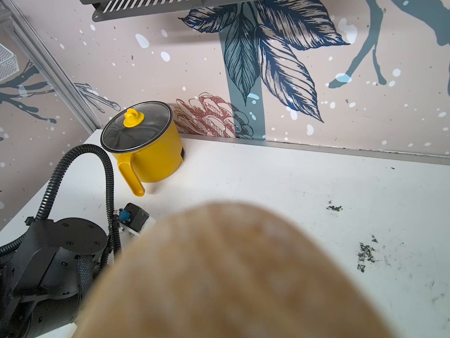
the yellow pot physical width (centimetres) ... 14.7
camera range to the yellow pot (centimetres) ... 47.8
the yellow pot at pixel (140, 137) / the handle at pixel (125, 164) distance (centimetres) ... 6.4
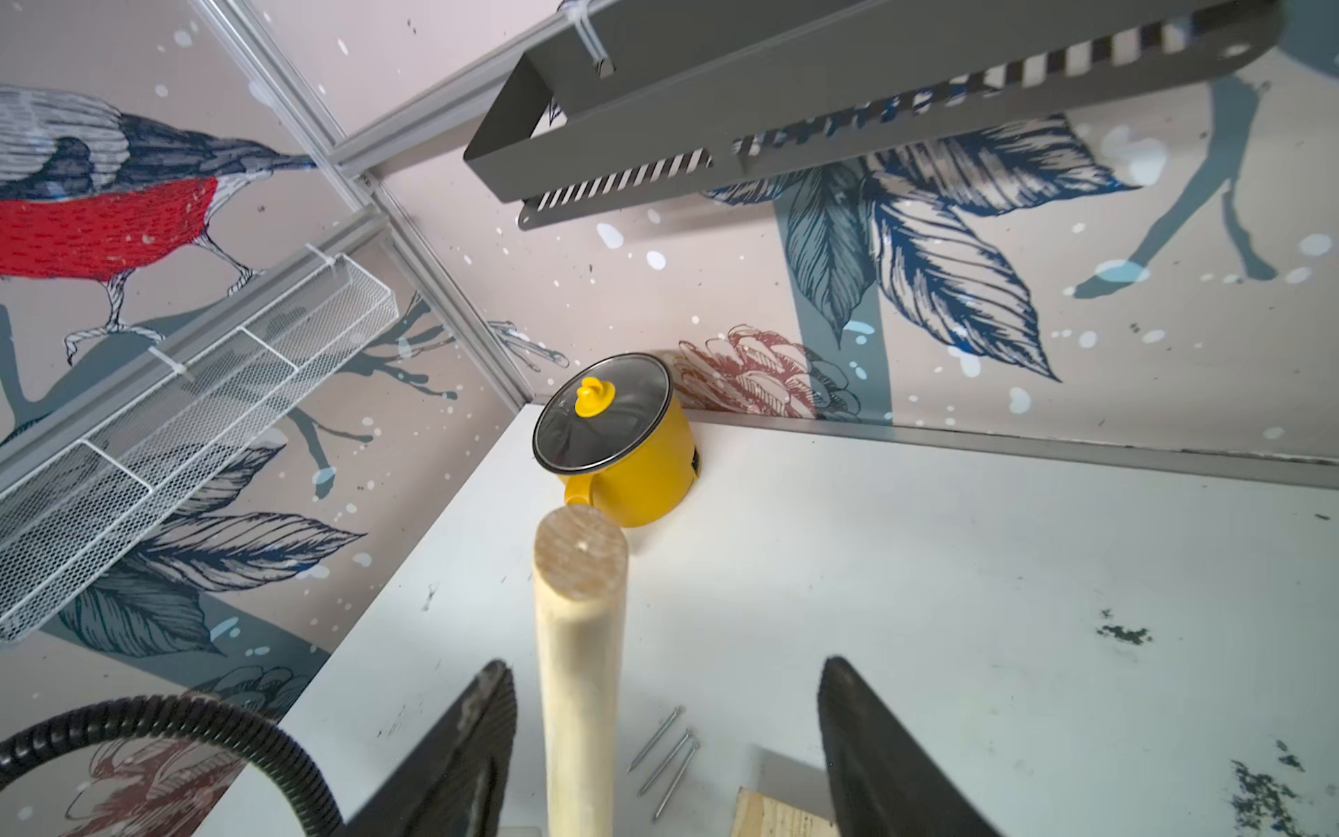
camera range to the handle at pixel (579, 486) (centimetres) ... 46.6
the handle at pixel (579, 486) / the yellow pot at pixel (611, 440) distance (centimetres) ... 5.4
